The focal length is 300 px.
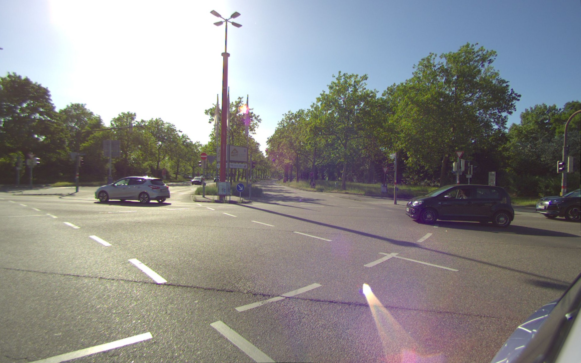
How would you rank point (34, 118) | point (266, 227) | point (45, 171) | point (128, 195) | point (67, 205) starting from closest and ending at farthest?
1. point (266, 227)
2. point (67, 205)
3. point (128, 195)
4. point (34, 118)
5. point (45, 171)

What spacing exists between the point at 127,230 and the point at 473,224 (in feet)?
36.7

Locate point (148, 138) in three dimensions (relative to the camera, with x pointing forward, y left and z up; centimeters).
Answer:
(4966, 2290, 630)

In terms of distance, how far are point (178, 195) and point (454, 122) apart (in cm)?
3364

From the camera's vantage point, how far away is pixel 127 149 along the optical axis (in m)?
51.7

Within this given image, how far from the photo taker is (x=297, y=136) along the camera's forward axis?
50393mm

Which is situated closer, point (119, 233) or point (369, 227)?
point (119, 233)

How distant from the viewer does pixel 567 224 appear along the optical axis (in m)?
11.2

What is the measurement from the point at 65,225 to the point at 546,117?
72.5m

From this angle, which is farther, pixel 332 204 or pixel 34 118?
pixel 34 118

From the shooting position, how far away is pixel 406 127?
3807cm

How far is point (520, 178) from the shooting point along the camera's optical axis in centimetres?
2955

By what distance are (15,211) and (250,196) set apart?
1385 centimetres

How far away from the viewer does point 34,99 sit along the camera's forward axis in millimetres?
40227

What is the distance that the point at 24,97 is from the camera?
3956 centimetres

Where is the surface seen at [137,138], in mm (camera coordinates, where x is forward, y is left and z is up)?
(47228, 23477, 5944)

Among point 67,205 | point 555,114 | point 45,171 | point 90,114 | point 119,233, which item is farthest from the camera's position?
point 90,114

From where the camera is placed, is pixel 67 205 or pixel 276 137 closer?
pixel 67 205

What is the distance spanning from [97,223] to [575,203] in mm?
18873

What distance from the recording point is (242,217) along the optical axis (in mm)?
11084

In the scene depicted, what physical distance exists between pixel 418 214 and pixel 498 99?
29959mm

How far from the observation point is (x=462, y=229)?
918 cm

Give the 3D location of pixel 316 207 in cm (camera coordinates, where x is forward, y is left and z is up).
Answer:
(1619, -161, -151)
